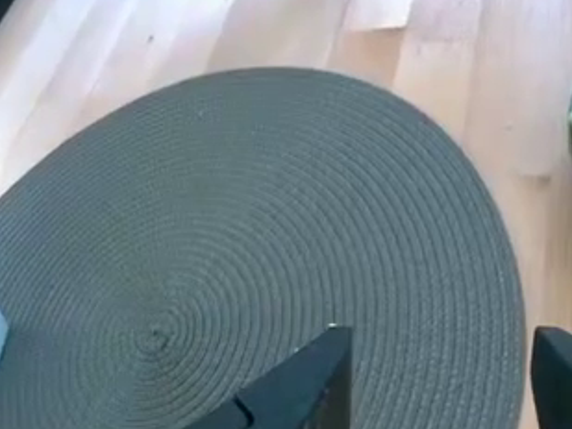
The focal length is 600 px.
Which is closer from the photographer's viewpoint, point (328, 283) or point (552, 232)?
point (552, 232)

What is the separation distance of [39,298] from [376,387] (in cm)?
21.7

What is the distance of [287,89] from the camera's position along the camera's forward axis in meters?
0.399

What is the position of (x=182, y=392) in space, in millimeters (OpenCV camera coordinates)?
(-51, 89, 304)

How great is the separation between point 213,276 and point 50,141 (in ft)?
0.647

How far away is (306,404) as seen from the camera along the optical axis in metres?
0.076

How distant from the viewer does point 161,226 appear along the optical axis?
0.373m

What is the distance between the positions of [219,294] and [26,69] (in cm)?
30.8

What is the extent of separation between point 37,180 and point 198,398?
218 millimetres

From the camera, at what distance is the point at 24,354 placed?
357 millimetres

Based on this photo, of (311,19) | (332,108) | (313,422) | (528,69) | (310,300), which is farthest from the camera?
(311,19)

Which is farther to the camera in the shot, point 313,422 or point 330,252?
point 330,252

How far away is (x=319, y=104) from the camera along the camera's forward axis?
38.1 cm

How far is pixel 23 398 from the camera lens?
0.340 metres

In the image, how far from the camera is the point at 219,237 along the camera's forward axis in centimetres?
35.0

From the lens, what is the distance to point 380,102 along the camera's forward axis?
0.363m

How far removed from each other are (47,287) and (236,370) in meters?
0.145

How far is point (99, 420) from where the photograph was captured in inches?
12.36

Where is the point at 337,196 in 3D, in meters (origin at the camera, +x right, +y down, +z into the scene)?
(0.030, -0.010, 0.334)

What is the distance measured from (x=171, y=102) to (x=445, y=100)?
0.192 metres

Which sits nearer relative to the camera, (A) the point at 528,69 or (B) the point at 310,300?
(B) the point at 310,300

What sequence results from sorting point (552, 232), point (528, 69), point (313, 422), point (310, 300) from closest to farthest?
1. point (313, 422)
2. point (552, 232)
3. point (310, 300)
4. point (528, 69)

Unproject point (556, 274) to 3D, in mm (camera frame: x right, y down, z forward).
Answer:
(126, 28, 263)
